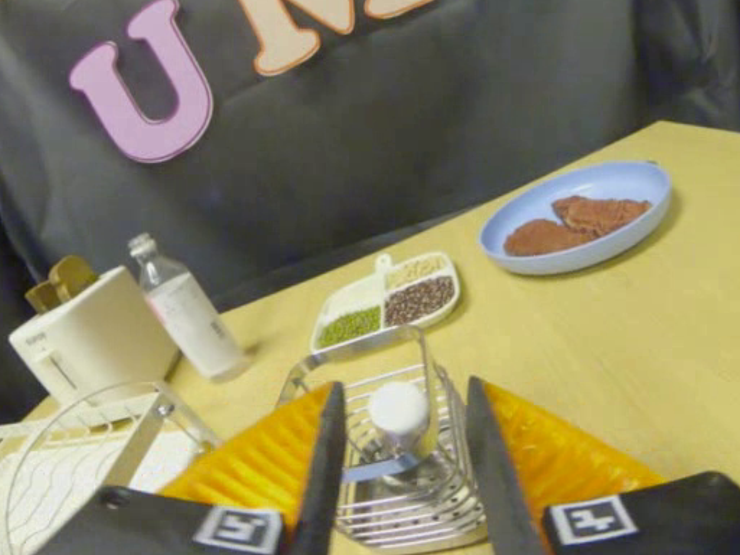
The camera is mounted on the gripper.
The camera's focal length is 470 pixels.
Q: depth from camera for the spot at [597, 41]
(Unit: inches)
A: It's roughly 23.0 inches from the lens.
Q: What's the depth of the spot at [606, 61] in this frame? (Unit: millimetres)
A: Estimated at 594 millimetres.
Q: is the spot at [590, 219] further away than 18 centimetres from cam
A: yes
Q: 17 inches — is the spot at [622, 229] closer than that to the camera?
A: yes
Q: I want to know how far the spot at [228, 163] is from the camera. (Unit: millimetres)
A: Close to 810 millimetres.
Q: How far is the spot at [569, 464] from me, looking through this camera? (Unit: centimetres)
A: Roughly 9.7 centimetres from the viewpoint.
